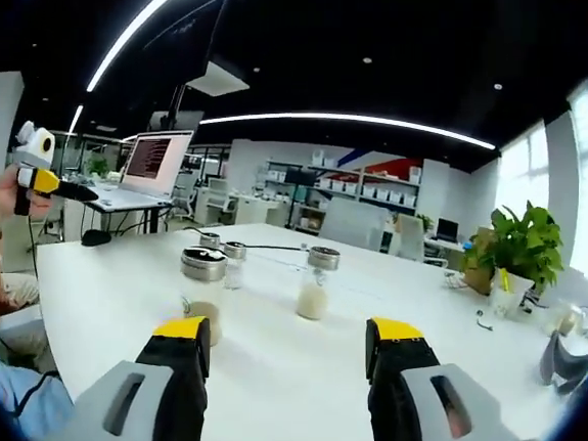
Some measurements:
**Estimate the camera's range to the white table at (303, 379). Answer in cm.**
Looks like 20.7 cm.

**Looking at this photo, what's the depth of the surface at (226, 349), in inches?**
Around 9.2 in.

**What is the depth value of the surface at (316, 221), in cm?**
Its depth is about 541.8 cm.

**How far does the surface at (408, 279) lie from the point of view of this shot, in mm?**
675 mm from the camera.

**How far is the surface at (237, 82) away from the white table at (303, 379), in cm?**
351.1 cm or so.

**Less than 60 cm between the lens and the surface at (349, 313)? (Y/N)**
Y

